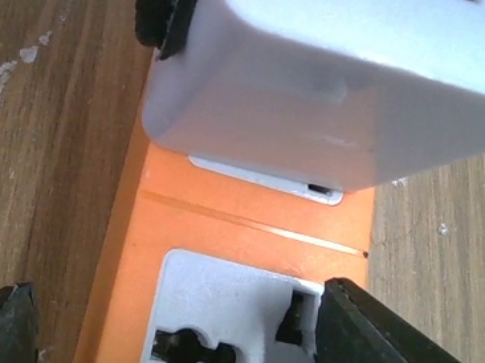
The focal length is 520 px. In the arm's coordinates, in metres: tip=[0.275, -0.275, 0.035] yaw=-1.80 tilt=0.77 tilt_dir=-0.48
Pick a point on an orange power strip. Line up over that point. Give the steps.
Orange power strip: at (174, 204)
Spot straight below the gripper: (174, 317)
Error right in the image ≈ -0.002 m
Error up in the image ≈ 0.020 m
Image right, in the arm's axes = (cos(yaw), sin(yaw)) = (cos(-1.80), sin(-1.80)) = (-0.227, -0.974)
Image up, in the arm's axes = (-sin(yaw), cos(yaw)) = (0.974, -0.227)
Move = error right × image right + error up × image up = -0.002 × (-0.227, -0.974) + 0.020 × (0.974, -0.227) = (0.020, -0.003) m
Goal = tip + move = (0.275, -0.275) + (0.020, -0.003) = (0.295, -0.278) m
Length of the move = √(0.020² + (-0.003)²) = 0.02022 m
Already lined up (within 0.02 m)? 0.02022 ≥ 0.02, so no
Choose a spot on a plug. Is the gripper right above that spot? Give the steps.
Plug: at (394, 20)
Spot straight below the gripper: (174, 317)
Error right in the image ≈ 0.012 m
Error up in the image ≈ 0.033 m
Image right, in the arm's axes = (cos(yaw), sin(yaw)) = (cos(-1.80), sin(-1.80)) = (-0.227, -0.974)
Image up, in the arm's axes = (-sin(yaw), cos(yaw)) = (0.974, -0.227)
Move = error right × image right + error up × image up = 0.012 × (-0.227, -0.974) + 0.033 × (0.974, -0.227) = (0.029, -0.019) m
Goal = tip + move = (0.275, -0.275) + (0.029, -0.019) = (0.304, -0.294) m
Length of the move = √(0.029² + (-0.019)²) = 0.035 m
Lined up (within 0.02 m)? 0.035 ≥ 0.02, so no
